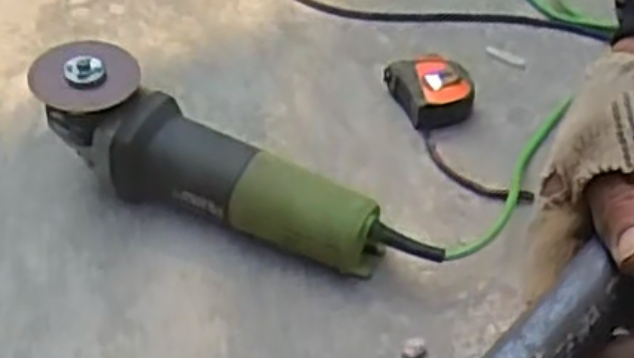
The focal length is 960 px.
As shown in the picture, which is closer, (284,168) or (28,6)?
(284,168)

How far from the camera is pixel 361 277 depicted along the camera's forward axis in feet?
2.39

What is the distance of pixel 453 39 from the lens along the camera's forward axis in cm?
92.2

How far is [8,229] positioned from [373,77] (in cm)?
33.7

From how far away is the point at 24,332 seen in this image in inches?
27.90

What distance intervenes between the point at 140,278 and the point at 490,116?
0.34m

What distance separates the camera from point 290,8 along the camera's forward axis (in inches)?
37.54

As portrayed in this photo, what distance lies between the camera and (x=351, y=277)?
0.73 metres

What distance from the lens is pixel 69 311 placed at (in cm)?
72.1

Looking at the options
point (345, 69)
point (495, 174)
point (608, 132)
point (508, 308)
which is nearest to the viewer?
point (608, 132)

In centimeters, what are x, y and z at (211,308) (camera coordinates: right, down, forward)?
(-7.7, 9.6, 72.2)

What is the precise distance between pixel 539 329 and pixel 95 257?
487 mm

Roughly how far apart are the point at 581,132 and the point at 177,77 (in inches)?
22.25

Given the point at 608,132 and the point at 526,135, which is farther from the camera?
the point at 526,135

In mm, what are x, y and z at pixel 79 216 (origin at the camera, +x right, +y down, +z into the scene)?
(-185, 30, 784)

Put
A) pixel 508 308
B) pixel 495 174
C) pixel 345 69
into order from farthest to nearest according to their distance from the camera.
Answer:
pixel 345 69 > pixel 495 174 > pixel 508 308

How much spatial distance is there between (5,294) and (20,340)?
0.05 metres

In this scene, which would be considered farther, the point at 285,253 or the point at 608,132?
the point at 285,253

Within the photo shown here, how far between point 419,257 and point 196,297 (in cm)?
16.9

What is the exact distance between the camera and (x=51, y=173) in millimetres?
814

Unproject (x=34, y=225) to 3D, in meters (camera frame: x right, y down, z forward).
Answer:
(-0.219, 0.037, 0.785)

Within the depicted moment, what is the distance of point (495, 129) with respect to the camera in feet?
2.79

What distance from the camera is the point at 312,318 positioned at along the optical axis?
0.71 metres
